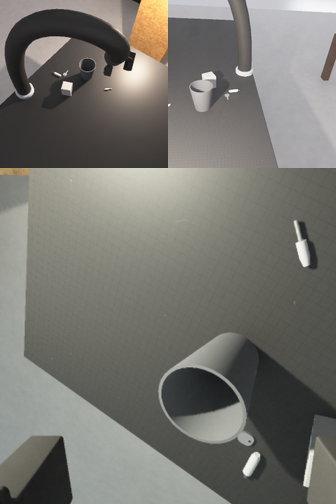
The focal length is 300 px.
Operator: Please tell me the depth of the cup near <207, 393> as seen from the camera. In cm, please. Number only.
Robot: 32.3
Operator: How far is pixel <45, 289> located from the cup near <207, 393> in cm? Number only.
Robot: 28.6
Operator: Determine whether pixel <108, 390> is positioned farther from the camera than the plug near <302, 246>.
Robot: yes
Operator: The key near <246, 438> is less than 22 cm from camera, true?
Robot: no
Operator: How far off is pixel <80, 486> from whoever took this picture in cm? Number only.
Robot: 221.3
